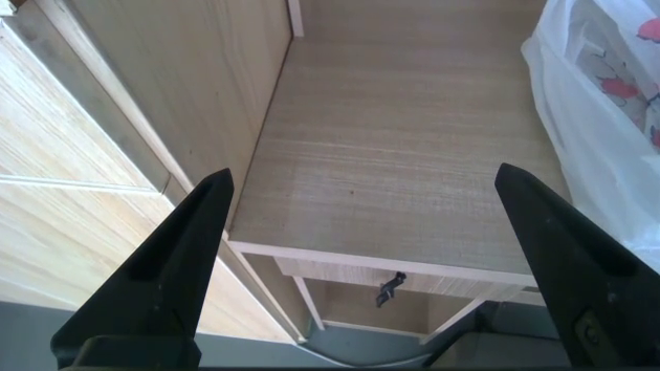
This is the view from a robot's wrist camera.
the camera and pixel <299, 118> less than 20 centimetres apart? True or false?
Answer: false
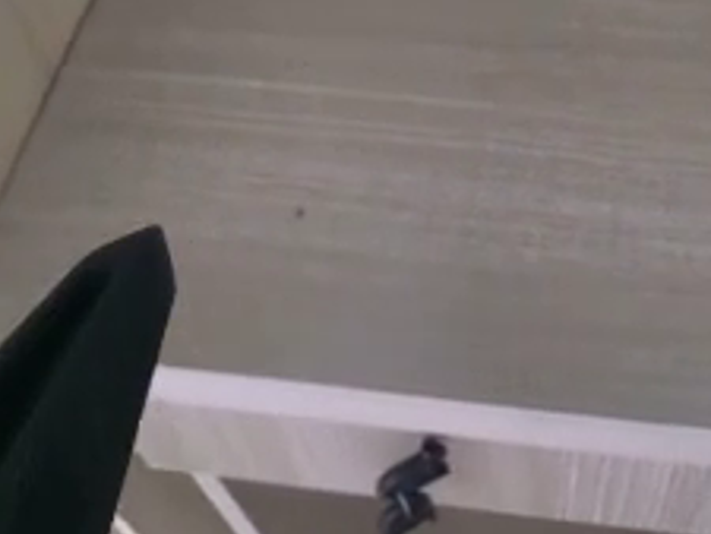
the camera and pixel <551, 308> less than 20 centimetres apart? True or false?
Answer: false
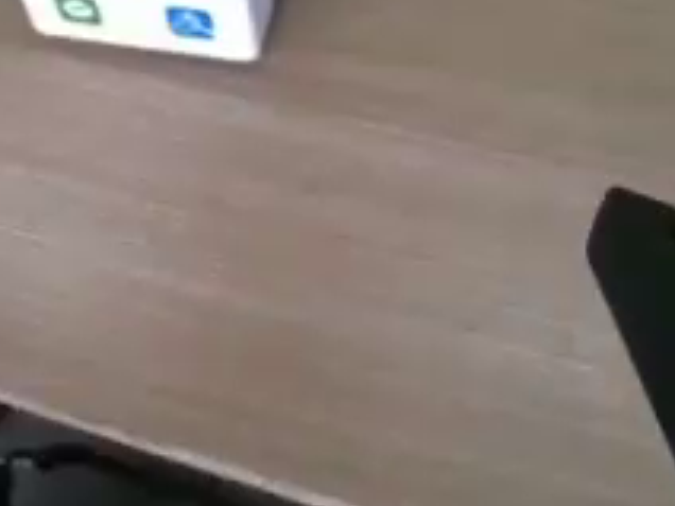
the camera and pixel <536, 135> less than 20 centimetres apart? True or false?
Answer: false
